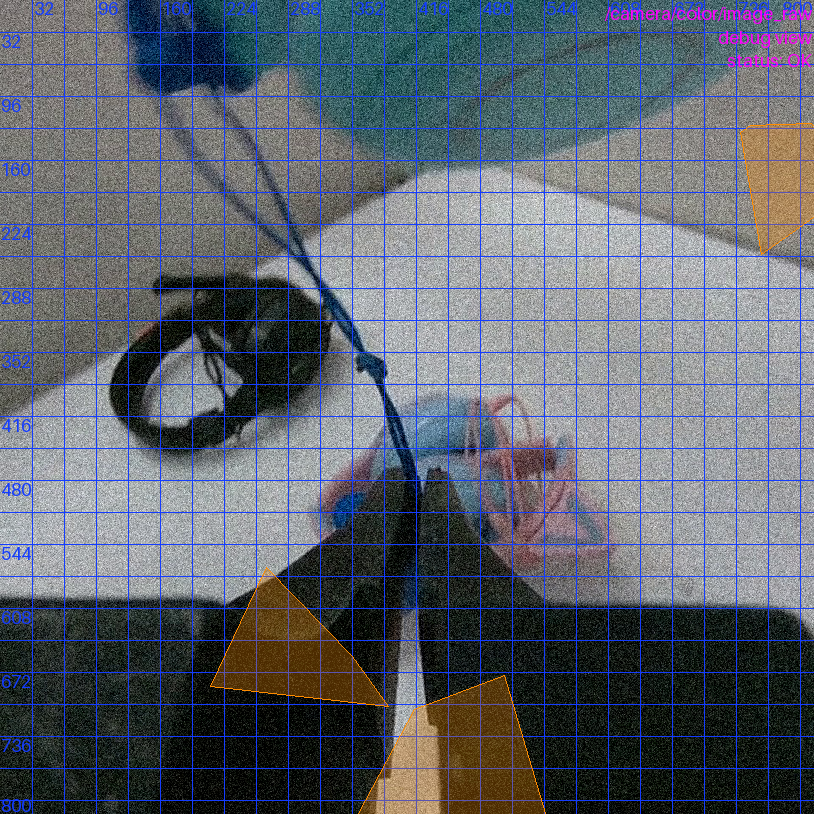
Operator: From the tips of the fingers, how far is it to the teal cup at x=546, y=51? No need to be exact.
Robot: 4 inches
